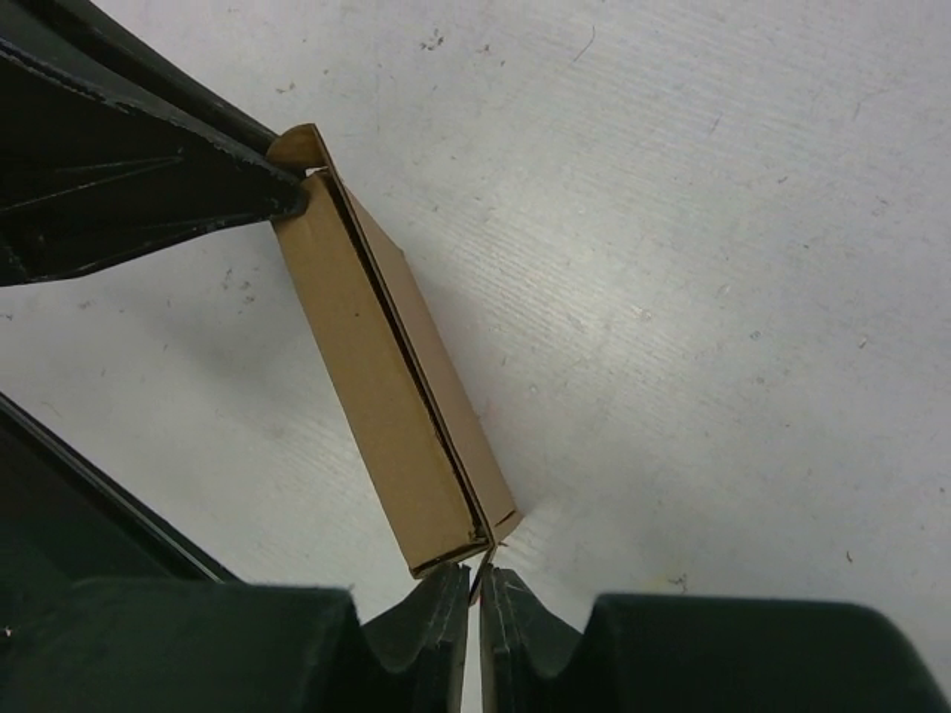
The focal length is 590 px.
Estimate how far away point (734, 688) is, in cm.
3.3
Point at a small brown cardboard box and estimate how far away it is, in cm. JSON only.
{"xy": [443, 493], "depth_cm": 16.6}
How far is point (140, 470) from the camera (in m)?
0.28
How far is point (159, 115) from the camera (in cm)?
15.0
